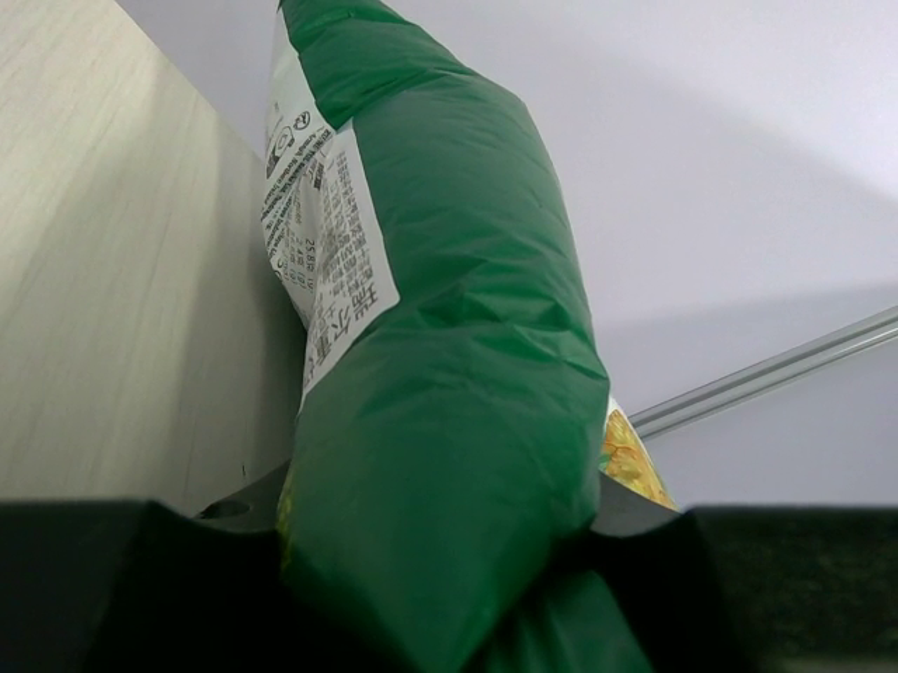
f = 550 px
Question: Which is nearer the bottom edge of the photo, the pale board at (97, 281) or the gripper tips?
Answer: the gripper tips

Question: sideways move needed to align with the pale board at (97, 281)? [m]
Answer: left 0.08 meters

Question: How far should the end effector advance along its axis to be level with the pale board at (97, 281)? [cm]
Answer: 1 centimeter

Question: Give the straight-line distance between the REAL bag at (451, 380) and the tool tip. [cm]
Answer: 8 centimeters

